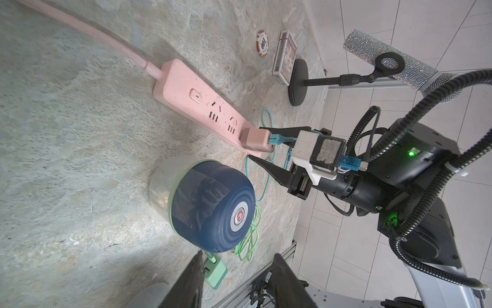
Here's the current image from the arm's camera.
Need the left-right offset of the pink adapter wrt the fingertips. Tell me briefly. Roughly 2.9 cm right.
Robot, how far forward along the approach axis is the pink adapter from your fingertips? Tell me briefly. Estimated 18.8 cm.
